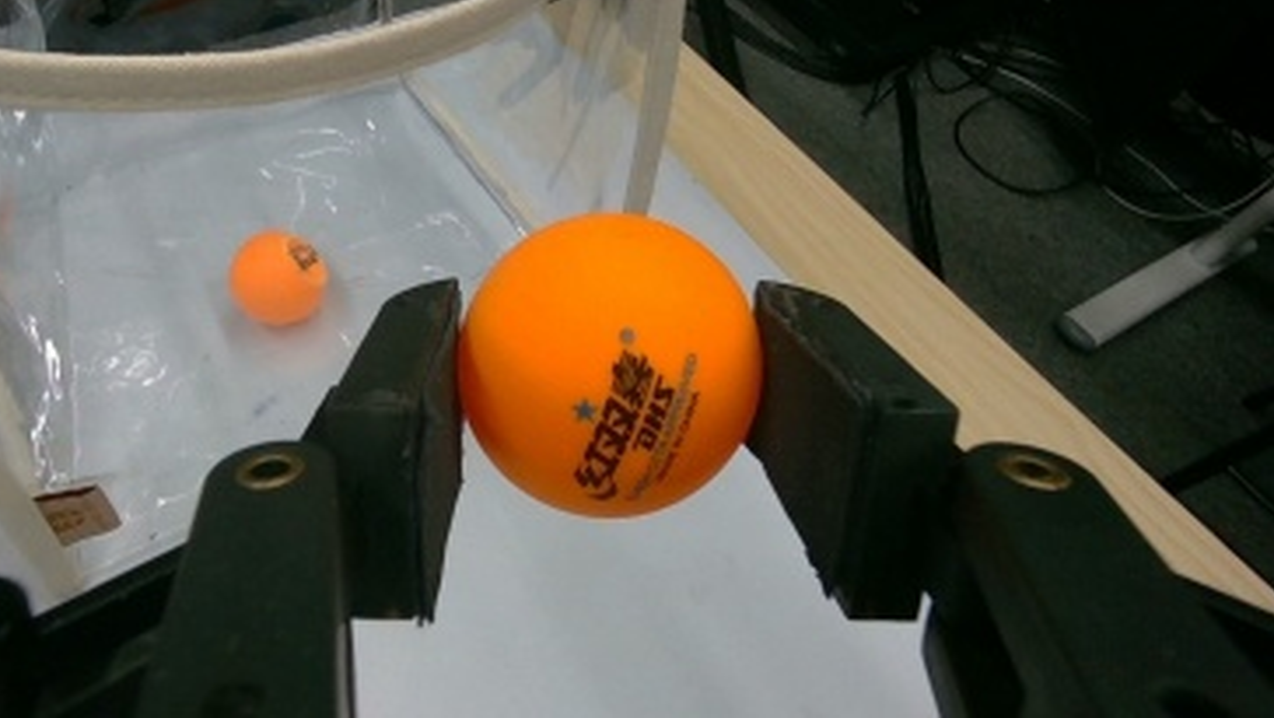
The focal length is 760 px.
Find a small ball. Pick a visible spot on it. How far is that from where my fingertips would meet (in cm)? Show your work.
Where the fingertips would meet: pixel (604, 340), depth ≈ 11.2 cm
Small ball: pixel (278, 278), depth ≈ 31.7 cm
Ahead = object depth - fingertip depth = 31.7 - 11.2 = 20.5 cm
Right of the fingertips ≈ -12.0 cm
Down from the fingertips ≈ -1.4 cm
Distance = √(ahead² + right² + down²) = √(20.5² + (-12.0)² + (-1.4)²) = 23.8 cm
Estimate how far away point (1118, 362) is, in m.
1.210
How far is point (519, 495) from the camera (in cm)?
31.0
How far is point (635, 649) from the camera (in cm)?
28.0
